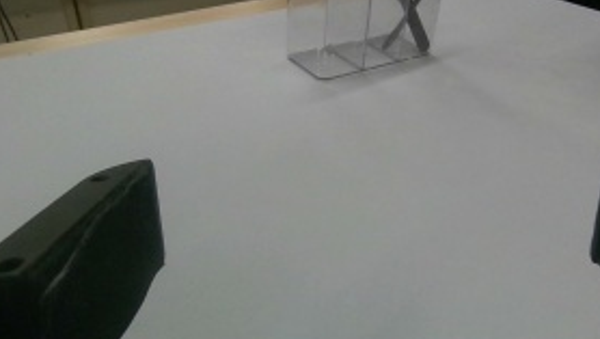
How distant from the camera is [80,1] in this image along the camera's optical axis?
139.9 centimetres

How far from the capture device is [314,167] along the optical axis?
0.285 metres

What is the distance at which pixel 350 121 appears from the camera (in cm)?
32.9

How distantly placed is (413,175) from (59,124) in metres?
0.232

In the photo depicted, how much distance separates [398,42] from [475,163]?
0.149 m

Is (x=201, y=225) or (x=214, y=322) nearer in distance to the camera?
(x=214, y=322)

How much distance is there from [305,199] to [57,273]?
0.659 feet

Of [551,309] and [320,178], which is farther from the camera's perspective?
[320,178]

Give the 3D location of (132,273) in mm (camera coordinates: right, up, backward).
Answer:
(-29, -18, -83)

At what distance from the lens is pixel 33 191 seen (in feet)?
0.863

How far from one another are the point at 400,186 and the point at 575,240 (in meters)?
0.097

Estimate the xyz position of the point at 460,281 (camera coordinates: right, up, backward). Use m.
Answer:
(0.076, -0.053, -0.217)

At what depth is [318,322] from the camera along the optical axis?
19.9cm

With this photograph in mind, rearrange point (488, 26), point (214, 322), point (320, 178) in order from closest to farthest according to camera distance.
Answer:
point (214, 322) → point (320, 178) → point (488, 26)

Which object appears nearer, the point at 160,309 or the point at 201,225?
the point at 160,309

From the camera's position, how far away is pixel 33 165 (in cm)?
28.2

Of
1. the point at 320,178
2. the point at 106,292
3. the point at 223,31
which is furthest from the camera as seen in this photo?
the point at 223,31

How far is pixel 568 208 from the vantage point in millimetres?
260

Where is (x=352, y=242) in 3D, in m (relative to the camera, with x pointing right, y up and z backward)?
(0.027, -0.037, -0.236)

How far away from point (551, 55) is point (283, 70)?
26.6cm

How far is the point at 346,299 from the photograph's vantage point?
20.9 centimetres

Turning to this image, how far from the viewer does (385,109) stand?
346 millimetres

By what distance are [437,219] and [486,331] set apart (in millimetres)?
69
